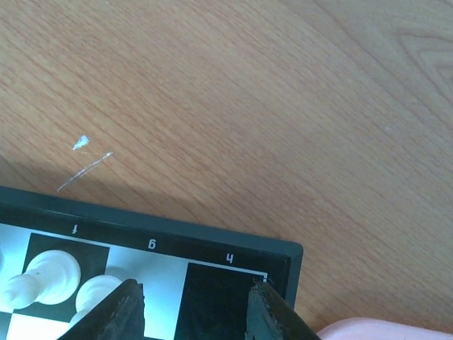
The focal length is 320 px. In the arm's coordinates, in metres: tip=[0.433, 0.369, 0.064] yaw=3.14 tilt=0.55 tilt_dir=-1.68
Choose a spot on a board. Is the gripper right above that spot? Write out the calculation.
Board: at (198, 271)
Where the gripper would land: (194, 279)
Gap right in the picture ≈ 0.001 m
Gap up in the picture ≈ 0.004 m
Picture right, in the arm's axes = (cos(yaw), sin(yaw)) = (cos(3.14), sin(3.14)) = (-1.000, 0.002)
Picture up, in the arm's axes = (-sin(yaw), cos(yaw)) = (-0.002, -1.000)
Move = gap right × picture right + gap up × picture up = 0.001 × (-1.000, 0.002) + 0.004 × (-0.002, -1.000) = (-0.001, -0.004) m
Goal = tip + move = (0.433, 0.369) + (-0.001, -0.004) = (0.432, 0.365) m
Distance to move = √((-0.001)² + (-0.004)²) = 0.004 m
Lined up (within 0.02 m)? 0.004 < 0.02, so yes
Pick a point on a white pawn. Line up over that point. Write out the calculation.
White pawn: at (51, 278)
Where the gripper would land: (194, 279)
Gap right in the picture ≈ -0.050 m
Gap up in the picture ≈ 0.004 m
Picture right, in the arm's axes = (cos(yaw), sin(yaw)) = (cos(3.14), sin(3.14)) = (-1.000, 0.002)
Picture up, in the arm's axes = (-sin(yaw), cos(yaw)) = (-0.002, -1.000)
Move = gap right × picture right + gap up × picture up = -0.050 × (-1.000, 0.002) + 0.004 × (-0.002, -1.000) = (0.050, -0.004) m
Goal = tip + move = (0.433, 0.369) + (0.050, -0.004) = (0.483, 0.365) m
Distance to move = √(0.050² + (-0.004)²) = 0.050 m
Lined up already (within 0.02 m)? 0.050 ≥ 0.02, so no
